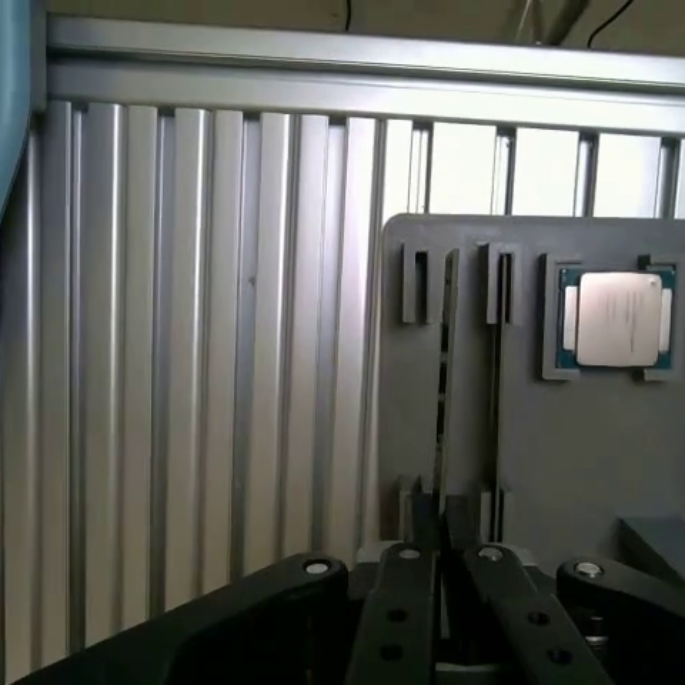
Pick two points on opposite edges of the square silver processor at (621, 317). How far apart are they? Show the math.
True size ≈ 4.2 cm
Edge pixels: (621, 273), (621, 366)
Size in pixels = 366 - 273 = 93 px
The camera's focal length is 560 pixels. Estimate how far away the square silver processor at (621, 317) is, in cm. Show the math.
Distance from the camera = focal length · true size / size in pixels = 560 · 4.2 / 93 = 25.3 cm
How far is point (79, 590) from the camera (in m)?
0.279
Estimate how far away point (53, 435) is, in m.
0.270
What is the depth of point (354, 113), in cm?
26.3
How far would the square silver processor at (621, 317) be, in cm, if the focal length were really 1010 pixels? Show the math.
Distance from the camera = focal length · true size / size in pixels = 1010 · 4.2 / 93 = 45.6 cm
